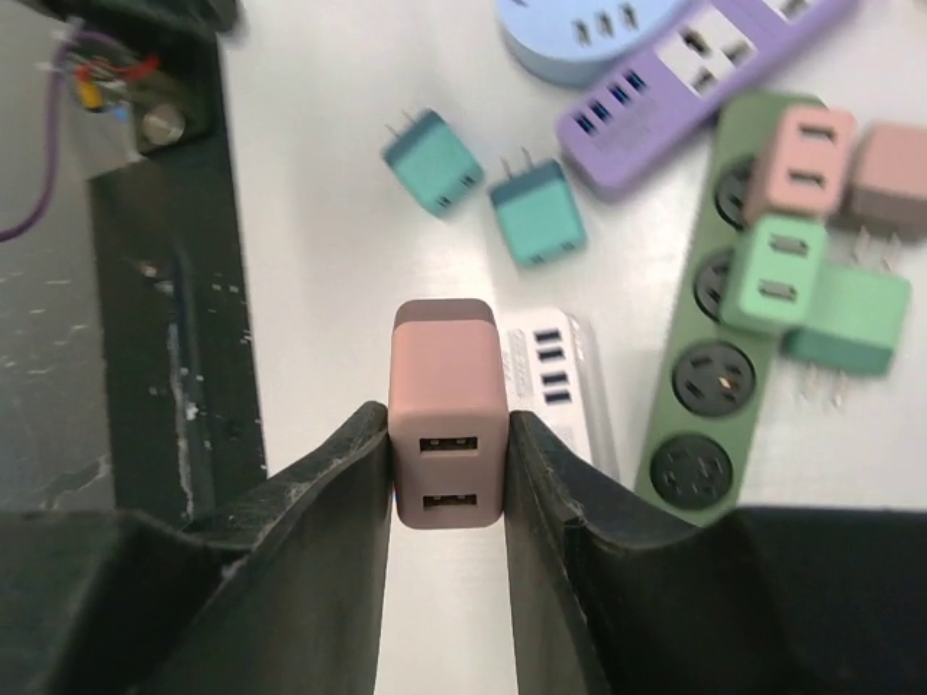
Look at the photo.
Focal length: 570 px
Suppose someone stood far beyond both objects, looking straight back toward the camera. Which would be nearer to them, the white power strip at pixel x=564, y=374 or the pink plug at pixel x=451, y=369? Answer: The white power strip.
Suppose a leash fixed at the camera lets a toy go as far as the white power strip at pixel x=564, y=374 at most. Could the toy get to the pink plug at pixel x=451, y=369? Answer: Yes.
